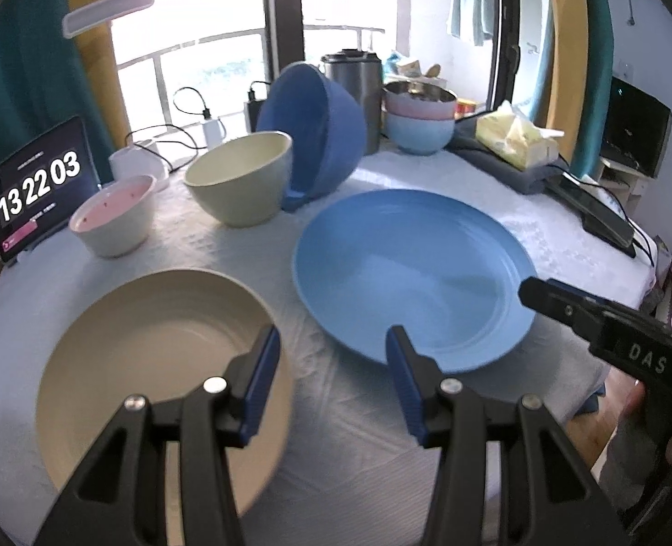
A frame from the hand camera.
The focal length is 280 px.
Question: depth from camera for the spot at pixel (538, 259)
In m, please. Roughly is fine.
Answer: 0.23 metres.

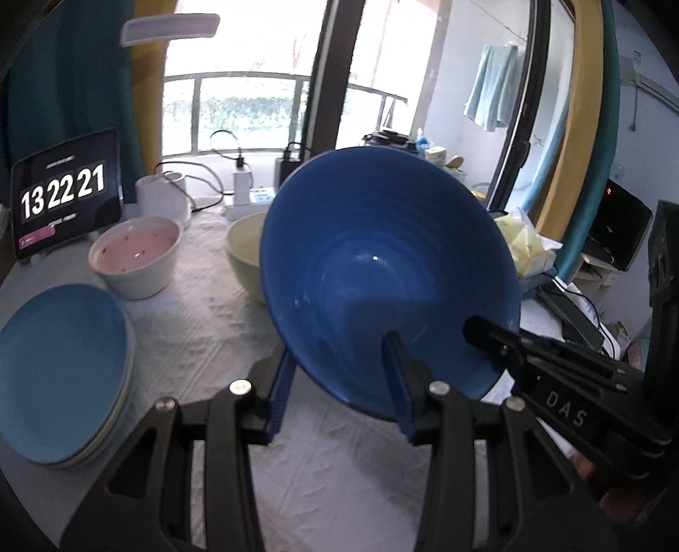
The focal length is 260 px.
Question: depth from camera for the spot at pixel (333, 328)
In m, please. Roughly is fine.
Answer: 0.18 metres.

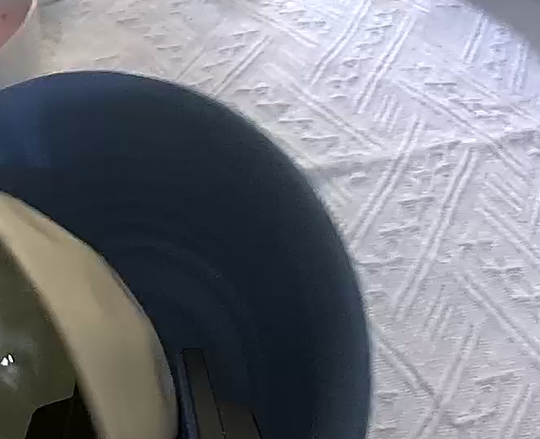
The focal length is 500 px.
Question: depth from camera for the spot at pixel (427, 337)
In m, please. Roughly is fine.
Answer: 0.18 metres.

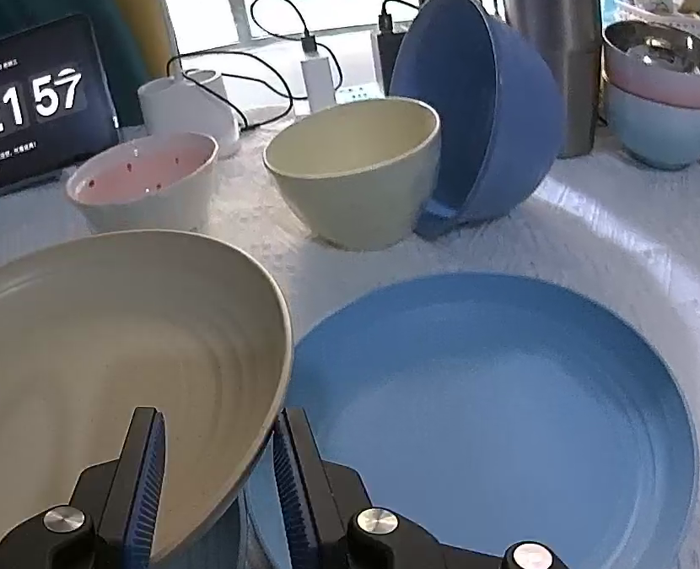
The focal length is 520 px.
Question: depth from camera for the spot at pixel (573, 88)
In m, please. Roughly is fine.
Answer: 0.38 metres.

